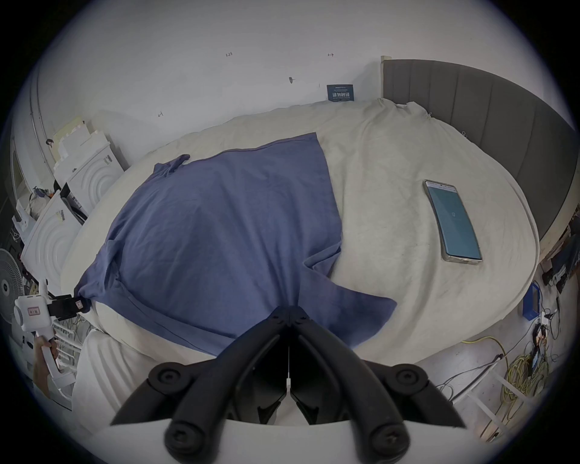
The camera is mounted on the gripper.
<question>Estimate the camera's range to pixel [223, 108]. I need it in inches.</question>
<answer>35.1 inches</answer>
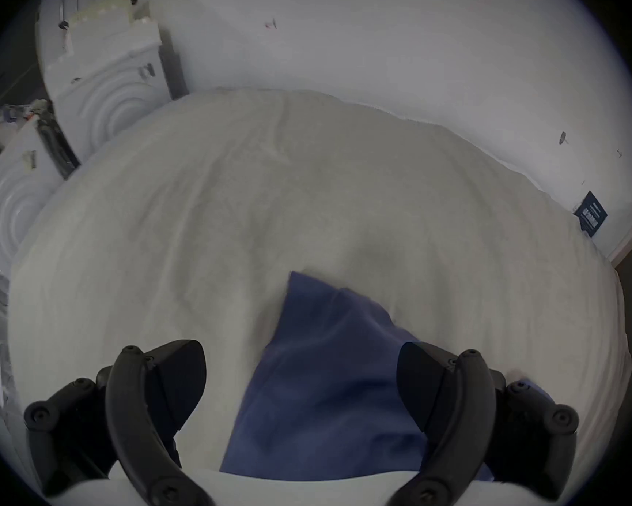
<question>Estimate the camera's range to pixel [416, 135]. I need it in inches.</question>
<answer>13.6 inches</answer>
